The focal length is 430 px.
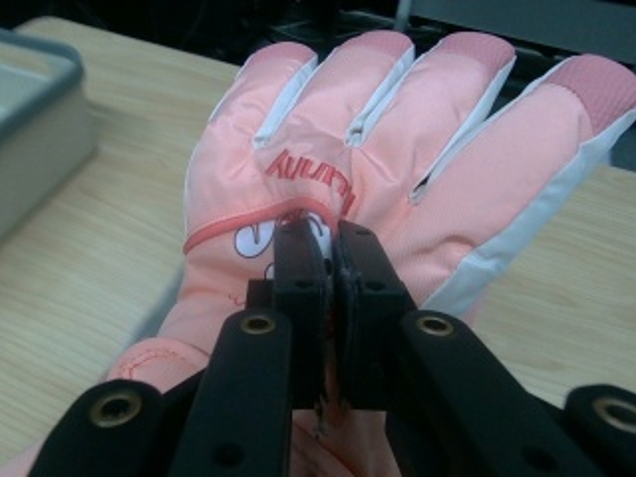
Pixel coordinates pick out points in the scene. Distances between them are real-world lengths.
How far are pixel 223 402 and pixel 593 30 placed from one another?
167.9cm

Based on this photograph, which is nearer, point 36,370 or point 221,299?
point 221,299

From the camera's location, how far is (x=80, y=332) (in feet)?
0.90

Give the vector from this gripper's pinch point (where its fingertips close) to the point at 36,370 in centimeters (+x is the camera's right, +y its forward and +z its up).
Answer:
(-17.5, 14.2, -7.7)

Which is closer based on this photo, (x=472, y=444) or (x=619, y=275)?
(x=472, y=444)

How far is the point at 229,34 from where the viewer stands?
149.9cm

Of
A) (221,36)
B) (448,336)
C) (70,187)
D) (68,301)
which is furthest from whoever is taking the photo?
(221,36)

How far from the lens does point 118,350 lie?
27.1 centimetres

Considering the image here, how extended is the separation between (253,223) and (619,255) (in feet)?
1.22

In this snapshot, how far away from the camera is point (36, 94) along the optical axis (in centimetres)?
29.3

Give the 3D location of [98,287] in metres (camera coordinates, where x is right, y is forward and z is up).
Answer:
(-0.159, 0.298, -0.035)

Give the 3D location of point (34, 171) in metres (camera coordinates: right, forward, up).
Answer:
(-0.221, 0.316, 0.052)

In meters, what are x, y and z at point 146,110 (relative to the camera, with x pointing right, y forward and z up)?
(-0.181, 0.437, 0.134)

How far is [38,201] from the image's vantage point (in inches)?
13.09

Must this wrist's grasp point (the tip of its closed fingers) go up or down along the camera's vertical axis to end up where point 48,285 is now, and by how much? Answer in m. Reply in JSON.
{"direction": "down", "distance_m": 0.027}

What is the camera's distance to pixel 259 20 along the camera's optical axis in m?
1.69

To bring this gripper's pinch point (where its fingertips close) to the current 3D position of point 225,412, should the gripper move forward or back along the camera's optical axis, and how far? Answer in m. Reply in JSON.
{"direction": "back", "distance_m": 0.061}

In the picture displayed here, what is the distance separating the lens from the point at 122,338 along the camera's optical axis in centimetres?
27.6

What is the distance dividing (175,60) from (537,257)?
44.0cm

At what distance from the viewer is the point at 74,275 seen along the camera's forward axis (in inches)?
11.88

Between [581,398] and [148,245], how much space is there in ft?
1.04

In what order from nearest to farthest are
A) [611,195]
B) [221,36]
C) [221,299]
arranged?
1. [221,299]
2. [611,195]
3. [221,36]

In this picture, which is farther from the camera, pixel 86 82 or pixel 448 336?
pixel 86 82

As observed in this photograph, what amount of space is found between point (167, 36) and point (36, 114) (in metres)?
1.24

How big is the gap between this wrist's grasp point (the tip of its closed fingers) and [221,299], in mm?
33

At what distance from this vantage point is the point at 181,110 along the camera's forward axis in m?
0.44

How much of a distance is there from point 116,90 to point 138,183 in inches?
6.21
